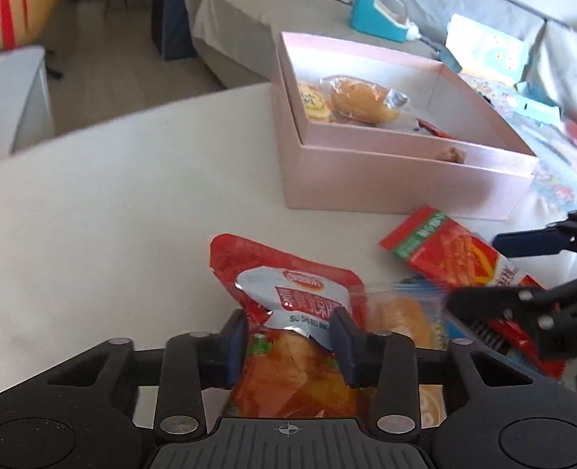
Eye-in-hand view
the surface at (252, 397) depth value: 11 cm
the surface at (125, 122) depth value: 29 cm
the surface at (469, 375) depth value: 7 cm
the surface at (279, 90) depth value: 30 cm
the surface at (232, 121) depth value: 32 cm
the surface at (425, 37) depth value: 109 cm
